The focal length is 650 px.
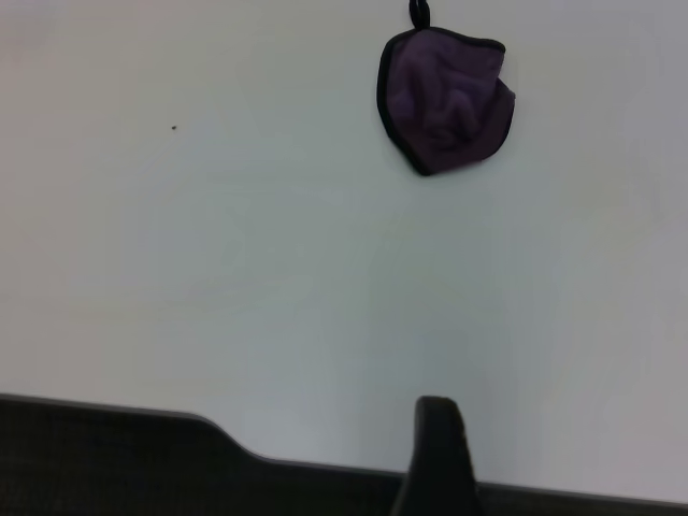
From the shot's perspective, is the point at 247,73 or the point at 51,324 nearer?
the point at 51,324

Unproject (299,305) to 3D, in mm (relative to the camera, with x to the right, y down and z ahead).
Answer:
(-30, 32, 500)

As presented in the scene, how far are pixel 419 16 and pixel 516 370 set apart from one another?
34.6 centimetres

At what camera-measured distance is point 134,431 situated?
1.497ft

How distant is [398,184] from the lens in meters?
0.55

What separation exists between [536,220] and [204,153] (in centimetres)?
28.4

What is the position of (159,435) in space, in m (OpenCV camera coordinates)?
(-0.123, 0.119, 0.455)

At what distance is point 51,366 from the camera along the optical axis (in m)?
0.48

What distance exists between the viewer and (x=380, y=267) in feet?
1.69

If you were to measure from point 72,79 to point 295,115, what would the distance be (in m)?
0.20

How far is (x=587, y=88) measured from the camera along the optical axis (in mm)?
601

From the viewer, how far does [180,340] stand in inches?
19.12

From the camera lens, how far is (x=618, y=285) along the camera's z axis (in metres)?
0.51

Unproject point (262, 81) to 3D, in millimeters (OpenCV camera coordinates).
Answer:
(-68, -166, 596)

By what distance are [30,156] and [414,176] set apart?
0.32 metres

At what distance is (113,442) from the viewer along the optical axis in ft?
1.49

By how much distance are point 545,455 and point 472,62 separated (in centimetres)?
33.3

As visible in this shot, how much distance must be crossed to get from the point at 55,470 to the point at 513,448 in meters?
0.31

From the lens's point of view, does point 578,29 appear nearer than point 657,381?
No

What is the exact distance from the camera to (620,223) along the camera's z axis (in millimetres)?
539

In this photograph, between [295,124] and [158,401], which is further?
[295,124]
